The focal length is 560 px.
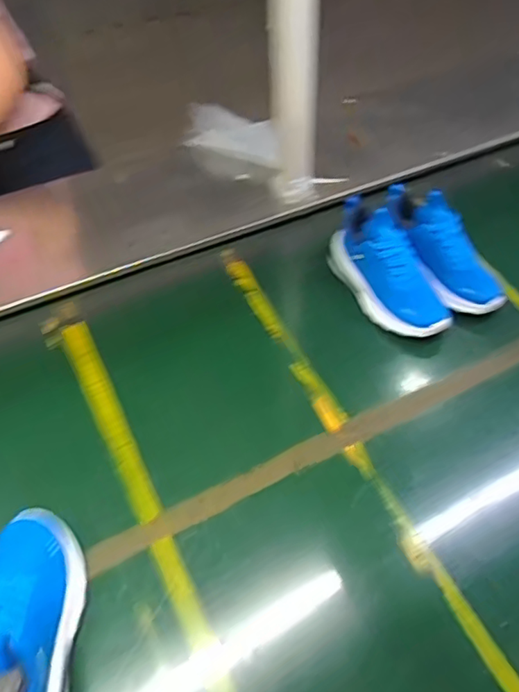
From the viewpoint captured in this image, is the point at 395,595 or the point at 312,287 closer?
the point at 395,595

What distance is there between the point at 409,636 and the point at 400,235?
1.611ft

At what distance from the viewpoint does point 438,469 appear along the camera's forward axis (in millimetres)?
645

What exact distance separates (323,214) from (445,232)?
0.244m

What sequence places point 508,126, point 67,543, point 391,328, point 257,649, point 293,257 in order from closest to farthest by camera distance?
point 257,649
point 67,543
point 391,328
point 293,257
point 508,126

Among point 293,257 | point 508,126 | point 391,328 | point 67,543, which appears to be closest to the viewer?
point 67,543

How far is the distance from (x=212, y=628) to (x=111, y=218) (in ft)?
2.580

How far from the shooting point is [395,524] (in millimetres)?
606

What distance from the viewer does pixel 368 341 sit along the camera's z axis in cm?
102.8

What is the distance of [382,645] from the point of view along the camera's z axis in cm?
53.1

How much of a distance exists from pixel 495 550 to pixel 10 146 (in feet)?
3.337

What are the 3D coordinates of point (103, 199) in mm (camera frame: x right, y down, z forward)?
(-295, -279, 1084)

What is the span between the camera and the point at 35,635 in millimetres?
494

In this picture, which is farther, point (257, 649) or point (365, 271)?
point (365, 271)

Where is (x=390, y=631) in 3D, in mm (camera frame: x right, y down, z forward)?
(130, 282, 538)

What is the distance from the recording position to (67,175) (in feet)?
3.677

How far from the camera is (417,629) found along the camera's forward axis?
0.538 m

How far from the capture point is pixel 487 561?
1.916 feet

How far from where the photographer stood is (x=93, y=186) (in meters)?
1.097

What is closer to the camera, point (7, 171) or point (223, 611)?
point (223, 611)

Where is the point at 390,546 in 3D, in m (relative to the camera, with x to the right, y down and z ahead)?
(0.142, 0.215, 0.587)

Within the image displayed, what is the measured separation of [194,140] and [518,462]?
0.752 metres

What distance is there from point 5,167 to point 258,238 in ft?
1.553
